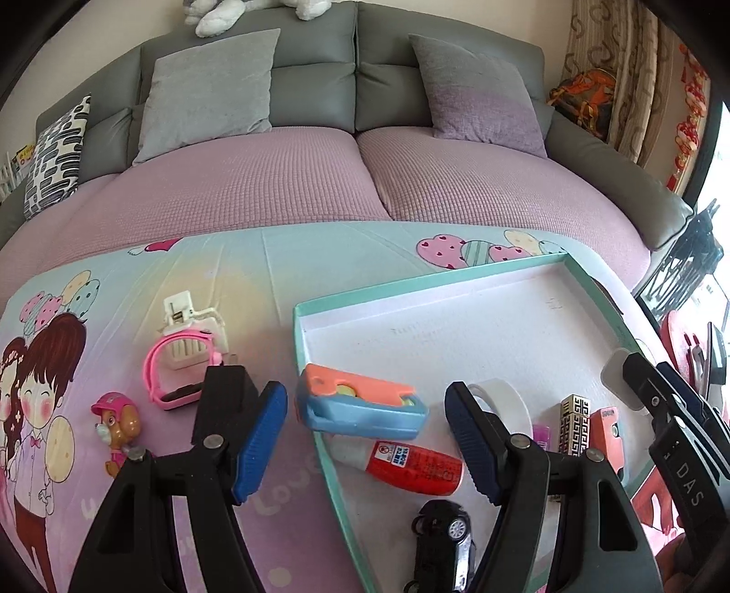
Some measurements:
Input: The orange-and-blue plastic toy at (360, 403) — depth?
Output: 11.6 cm.
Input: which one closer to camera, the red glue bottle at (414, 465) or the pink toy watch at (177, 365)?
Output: The red glue bottle.
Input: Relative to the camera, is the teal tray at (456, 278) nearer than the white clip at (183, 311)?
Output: No.
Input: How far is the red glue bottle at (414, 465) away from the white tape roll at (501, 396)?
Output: 5.9 cm.
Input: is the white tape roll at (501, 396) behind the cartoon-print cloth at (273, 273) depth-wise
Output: No.
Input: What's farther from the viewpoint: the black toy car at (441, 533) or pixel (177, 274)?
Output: Pixel (177, 274).
